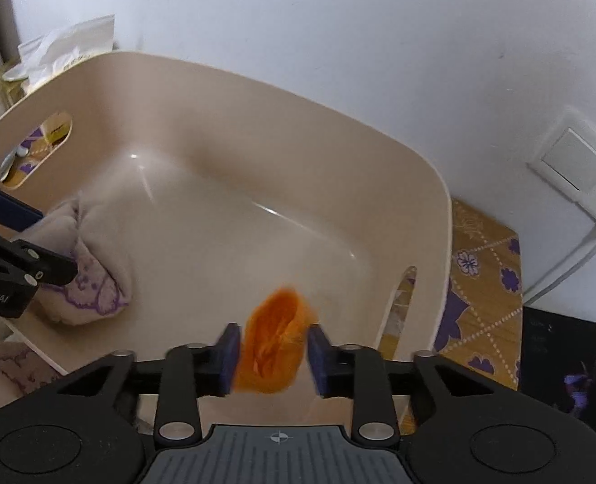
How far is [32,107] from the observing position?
0.20 metres

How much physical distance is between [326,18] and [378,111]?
11.9cm

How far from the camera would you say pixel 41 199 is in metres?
0.24

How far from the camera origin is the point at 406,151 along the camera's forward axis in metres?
0.22

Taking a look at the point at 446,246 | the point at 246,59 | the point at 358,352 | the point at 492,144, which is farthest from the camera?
the point at 246,59

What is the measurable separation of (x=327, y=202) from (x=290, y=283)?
2.96 inches

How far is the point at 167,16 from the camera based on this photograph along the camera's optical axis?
338mm

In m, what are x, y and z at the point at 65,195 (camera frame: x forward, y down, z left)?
(0.270, -0.047, 0.223)

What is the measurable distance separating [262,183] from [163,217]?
9.4 centimetres

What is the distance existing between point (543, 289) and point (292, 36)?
504 mm

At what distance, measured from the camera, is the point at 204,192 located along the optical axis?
30.7 centimetres

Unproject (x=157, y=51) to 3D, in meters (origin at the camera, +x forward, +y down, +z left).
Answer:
(0.381, -0.261, 0.186)

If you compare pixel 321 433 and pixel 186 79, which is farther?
pixel 186 79

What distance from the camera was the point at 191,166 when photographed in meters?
0.31

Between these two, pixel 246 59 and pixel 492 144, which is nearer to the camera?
pixel 492 144

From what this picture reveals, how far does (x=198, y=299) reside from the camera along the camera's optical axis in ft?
0.84

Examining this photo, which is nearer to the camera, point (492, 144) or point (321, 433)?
point (321, 433)

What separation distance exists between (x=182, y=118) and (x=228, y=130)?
0.04 m

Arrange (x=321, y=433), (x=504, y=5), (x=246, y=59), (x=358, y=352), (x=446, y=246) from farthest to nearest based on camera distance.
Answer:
(x=246, y=59)
(x=504, y=5)
(x=446, y=246)
(x=358, y=352)
(x=321, y=433)

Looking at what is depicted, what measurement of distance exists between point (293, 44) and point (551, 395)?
547mm

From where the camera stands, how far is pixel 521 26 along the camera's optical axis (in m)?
0.22

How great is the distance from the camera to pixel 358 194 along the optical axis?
26.5 centimetres

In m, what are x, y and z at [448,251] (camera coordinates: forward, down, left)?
(0.169, 0.004, -0.080)
